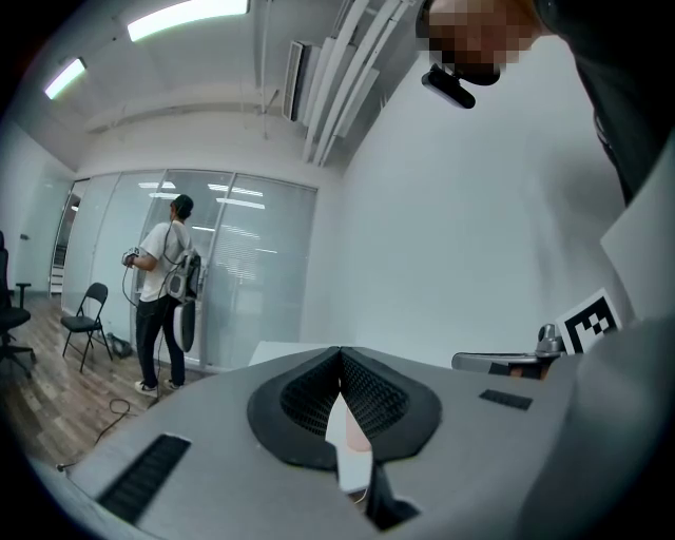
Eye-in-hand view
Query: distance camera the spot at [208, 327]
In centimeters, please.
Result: 139.9cm
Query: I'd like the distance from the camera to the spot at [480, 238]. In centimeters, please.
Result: 38.6cm
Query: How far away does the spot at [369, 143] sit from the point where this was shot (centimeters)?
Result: 126.5cm
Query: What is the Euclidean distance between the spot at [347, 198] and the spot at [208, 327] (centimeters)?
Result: 209.9cm
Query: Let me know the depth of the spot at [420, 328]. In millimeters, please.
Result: 562mm
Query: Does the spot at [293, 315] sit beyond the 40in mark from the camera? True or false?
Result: true
